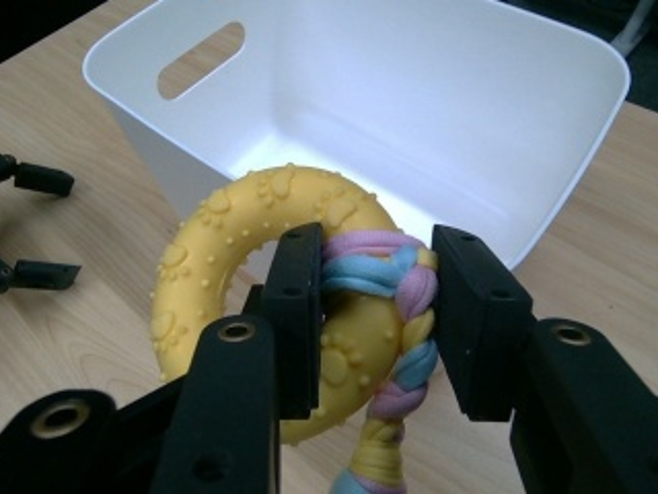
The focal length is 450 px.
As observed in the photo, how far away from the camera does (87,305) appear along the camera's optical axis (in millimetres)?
337

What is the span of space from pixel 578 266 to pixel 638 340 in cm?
6.2

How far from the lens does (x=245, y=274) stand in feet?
1.109

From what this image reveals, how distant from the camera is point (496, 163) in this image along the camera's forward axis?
32.1 centimetres

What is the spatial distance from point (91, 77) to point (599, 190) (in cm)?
36.9

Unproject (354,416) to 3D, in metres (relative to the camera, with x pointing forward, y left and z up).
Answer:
(0.279, -0.016, -0.106)

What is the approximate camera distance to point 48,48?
516mm

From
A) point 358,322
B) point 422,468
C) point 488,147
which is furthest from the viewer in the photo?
point 488,147

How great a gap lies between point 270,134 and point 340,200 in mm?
315

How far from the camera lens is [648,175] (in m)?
0.360

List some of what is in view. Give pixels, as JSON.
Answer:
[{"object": "pastel braided rope", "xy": [416, 289]}]

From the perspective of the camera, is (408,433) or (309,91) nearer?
(408,433)

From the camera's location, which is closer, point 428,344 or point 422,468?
point 428,344

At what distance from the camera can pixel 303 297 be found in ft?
0.236

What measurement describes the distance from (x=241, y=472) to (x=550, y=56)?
10.84 inches

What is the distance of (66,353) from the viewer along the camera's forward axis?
317 mm

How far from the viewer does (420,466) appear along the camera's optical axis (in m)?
0.261

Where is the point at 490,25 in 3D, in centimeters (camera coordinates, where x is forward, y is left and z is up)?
(26.0, -9.5, 13.1)
